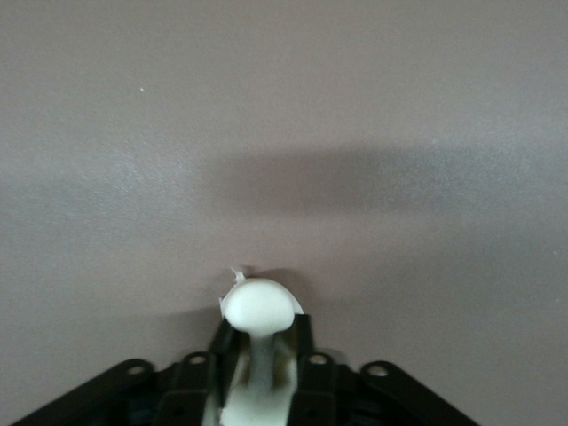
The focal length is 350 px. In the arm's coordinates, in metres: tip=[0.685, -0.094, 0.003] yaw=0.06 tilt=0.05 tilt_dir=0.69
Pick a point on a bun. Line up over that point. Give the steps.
Bun: pixel (257, 306)
Spot straight below the gripper: (265, 346)
Offset right in the picture: about -0.003 m
Offset up in the picture: about 0.024 m
Picture right, in the arm's axes = (cos(yaw), sin(yaw)) = (cos(0.06), sin(0.06)) = (0.998, 0.060)
Picture up, in the arm's axes = (-sin(yaw), cos(yaw)) = (-0.060, 0.998)
Move = offset right * picture right + offset up * picture up = -0.003 * (0.998, 0.060) + 0.024 * (-0.060, 0.998) = (-0.004, 0.024) m
Target = tip + move = (0.685, -0.094) + (-0.004, 0.024) = (0.681, -0.070) m
Distance to move = sqrt((-0.004)^2 + 0.024^2) = 0.024 m
Lined up already (within 0.02 m)? 0.024 >= 0.02, so no
